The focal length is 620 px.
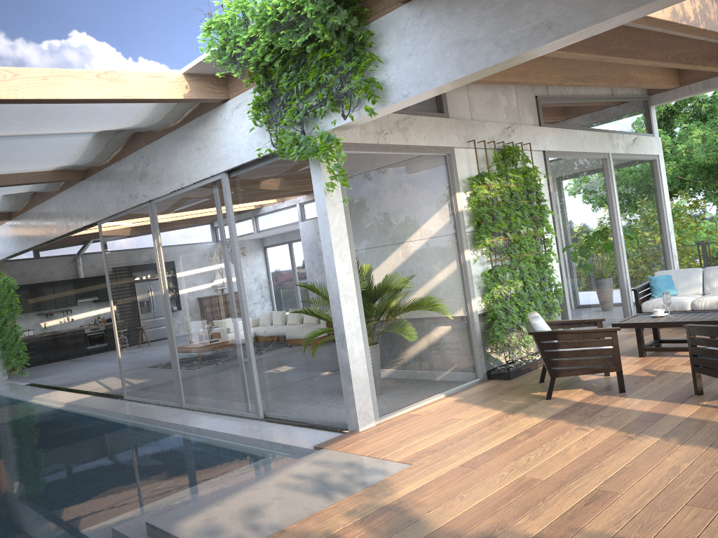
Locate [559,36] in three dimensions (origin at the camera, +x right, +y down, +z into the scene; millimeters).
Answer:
(1243, -1439, 3849)

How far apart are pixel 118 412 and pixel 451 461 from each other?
5619 millimetres

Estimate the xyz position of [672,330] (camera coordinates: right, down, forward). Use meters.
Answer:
(4.24, 0.83, 8.42)

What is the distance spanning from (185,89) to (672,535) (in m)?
5.49

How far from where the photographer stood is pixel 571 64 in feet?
26.3

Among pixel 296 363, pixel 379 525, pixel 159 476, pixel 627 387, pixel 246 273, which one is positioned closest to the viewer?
pixel 379 525

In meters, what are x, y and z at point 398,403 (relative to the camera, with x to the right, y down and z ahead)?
(0.39, 1.32, 6.08)

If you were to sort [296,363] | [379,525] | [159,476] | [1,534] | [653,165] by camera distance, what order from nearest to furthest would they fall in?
[379,525] < [1,534] < [159,476] < [296,363] < [653,165]

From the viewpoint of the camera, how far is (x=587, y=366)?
227 inches

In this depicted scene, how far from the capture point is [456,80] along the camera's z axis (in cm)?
445

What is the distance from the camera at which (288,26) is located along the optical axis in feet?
16.8

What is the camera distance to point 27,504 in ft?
17.1

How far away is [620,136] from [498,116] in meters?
3.38

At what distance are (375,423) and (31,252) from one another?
15666 mm

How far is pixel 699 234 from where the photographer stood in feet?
91.4

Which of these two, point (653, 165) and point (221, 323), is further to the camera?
point (653, 165)

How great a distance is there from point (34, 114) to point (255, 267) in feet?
8.57

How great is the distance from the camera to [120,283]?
909cm

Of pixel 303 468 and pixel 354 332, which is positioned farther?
pixel 354 332

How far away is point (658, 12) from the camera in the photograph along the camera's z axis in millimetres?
5486

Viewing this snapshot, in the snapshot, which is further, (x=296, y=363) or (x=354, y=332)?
(x=296, y=363)

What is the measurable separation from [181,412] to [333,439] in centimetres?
307

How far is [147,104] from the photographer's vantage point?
21.9 feet
